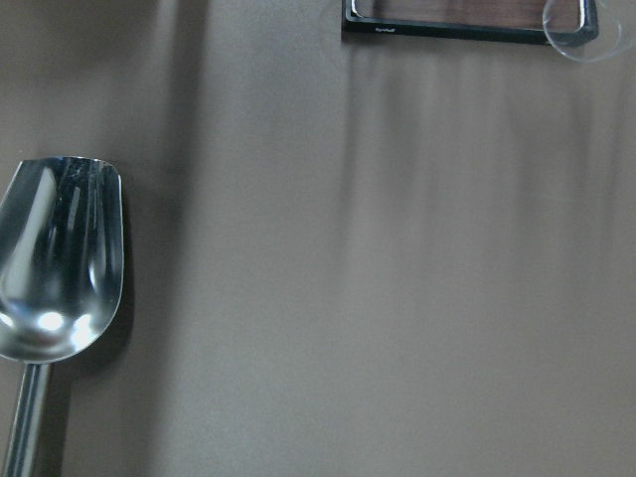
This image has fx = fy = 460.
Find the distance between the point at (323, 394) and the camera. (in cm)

36.7

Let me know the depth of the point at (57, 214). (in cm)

32.2

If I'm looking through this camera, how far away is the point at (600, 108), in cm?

39.6

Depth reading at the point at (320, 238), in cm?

36.7

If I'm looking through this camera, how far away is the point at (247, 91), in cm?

36.0

